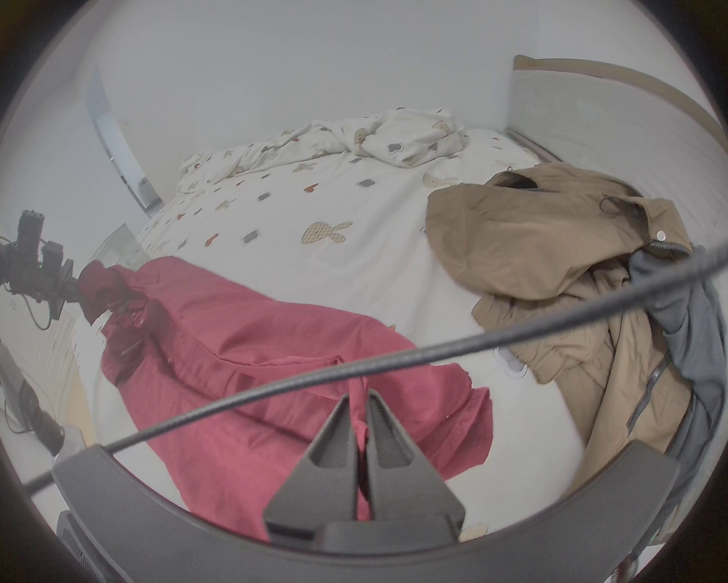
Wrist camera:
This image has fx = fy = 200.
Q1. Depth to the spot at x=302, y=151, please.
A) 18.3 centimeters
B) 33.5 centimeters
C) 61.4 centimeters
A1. C)

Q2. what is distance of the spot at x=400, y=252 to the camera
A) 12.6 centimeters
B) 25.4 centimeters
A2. B)

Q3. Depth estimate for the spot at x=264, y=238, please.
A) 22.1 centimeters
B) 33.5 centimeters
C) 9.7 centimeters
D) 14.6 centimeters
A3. B)

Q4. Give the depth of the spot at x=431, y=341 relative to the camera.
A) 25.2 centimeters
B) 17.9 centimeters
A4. B)

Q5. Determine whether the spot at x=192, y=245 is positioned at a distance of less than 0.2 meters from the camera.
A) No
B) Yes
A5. A)

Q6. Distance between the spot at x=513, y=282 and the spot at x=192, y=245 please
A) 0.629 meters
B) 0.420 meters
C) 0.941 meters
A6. A)

